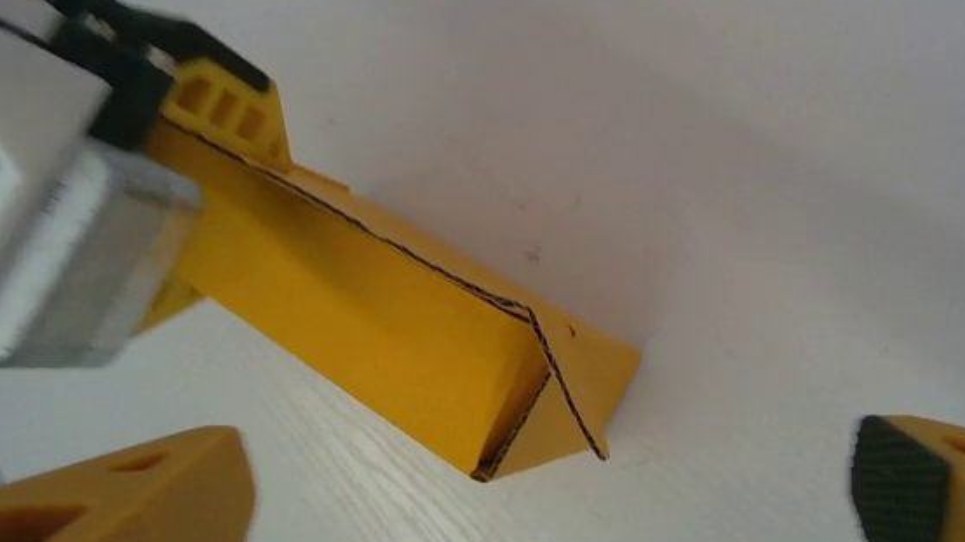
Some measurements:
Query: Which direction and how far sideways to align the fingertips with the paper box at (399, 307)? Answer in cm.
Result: Best guess: 4.1 centimeters to the left.
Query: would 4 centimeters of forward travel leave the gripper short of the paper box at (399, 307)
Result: yes
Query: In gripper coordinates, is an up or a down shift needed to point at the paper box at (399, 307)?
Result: Go down.
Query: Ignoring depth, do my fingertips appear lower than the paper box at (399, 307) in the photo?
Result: Yes.
